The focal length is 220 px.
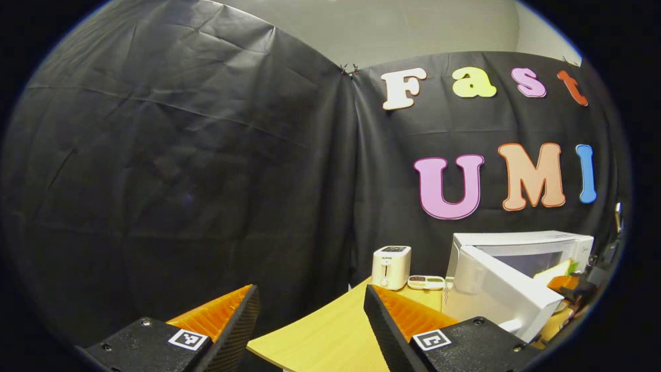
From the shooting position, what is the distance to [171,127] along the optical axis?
0.37 m

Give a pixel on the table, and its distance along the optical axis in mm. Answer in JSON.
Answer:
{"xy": [325, 343], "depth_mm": 335}

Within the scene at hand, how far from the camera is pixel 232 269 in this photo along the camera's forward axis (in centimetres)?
46.7

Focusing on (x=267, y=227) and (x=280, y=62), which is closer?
(x=267, y=227)

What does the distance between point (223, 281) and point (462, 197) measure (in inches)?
35.27

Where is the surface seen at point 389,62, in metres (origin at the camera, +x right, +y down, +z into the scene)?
(0.397, -0.899, 1.125)

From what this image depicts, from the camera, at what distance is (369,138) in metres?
1.07

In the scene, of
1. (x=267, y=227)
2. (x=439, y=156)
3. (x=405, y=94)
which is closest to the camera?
(x=267, y=227)

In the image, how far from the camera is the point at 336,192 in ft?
3.00

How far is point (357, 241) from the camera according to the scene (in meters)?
0.98

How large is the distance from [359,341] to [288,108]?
82.2 cm

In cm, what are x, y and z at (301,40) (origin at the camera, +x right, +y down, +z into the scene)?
(-12.7, -85.9, 85.7)

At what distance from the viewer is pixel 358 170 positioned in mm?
1053

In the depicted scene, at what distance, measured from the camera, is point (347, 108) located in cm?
110.9

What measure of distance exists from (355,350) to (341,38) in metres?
1.93

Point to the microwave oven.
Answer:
(525, 249)

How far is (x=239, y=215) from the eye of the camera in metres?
0.51

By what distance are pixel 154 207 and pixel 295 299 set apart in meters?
0.56

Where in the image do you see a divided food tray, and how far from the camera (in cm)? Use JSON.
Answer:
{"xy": [425, 281], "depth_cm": 70.6}

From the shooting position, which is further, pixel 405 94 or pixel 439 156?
pixel 405 94

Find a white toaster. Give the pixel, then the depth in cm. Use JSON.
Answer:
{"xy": [390, 267], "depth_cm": 66.6}
